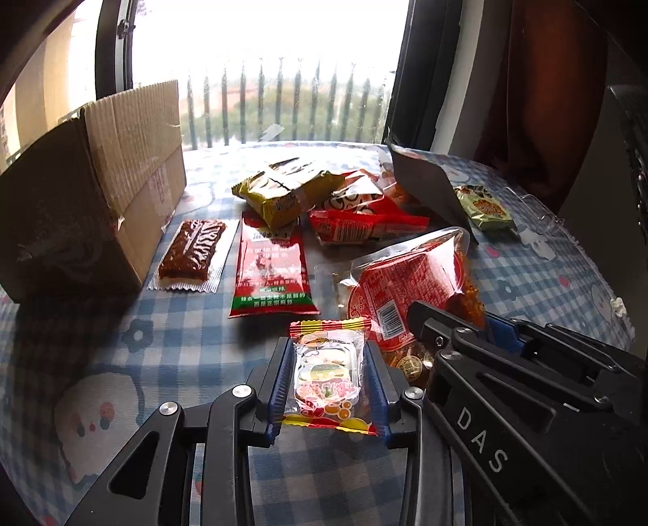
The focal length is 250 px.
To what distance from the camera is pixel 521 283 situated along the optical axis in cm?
23.0

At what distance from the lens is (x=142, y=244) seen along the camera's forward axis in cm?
16.8

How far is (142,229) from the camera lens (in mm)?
166

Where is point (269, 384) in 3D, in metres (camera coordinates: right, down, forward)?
(-0.020, 0.036, 0.082)

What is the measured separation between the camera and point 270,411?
0.071m

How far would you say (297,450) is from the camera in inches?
4.48

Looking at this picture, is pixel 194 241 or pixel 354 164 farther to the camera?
pixel 354 164

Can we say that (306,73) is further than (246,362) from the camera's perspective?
Yes

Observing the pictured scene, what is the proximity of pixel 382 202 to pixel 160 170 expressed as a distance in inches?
8.58

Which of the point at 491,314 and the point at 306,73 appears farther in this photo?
the point at 306,73

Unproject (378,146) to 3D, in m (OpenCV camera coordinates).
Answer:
(0.106, -0.285, 0.461)

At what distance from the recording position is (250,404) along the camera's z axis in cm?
7.2

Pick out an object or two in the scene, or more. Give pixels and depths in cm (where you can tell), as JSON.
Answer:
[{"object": "cardboard box", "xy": [81, 194]}, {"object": "small candy packet", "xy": [328, 374], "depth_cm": 10.7}]

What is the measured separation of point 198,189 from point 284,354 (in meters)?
0.279

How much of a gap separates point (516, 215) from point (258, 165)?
46.0cm

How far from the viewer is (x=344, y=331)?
0.129 meters

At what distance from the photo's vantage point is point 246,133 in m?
0.570

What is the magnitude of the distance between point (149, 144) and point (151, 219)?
0.072m
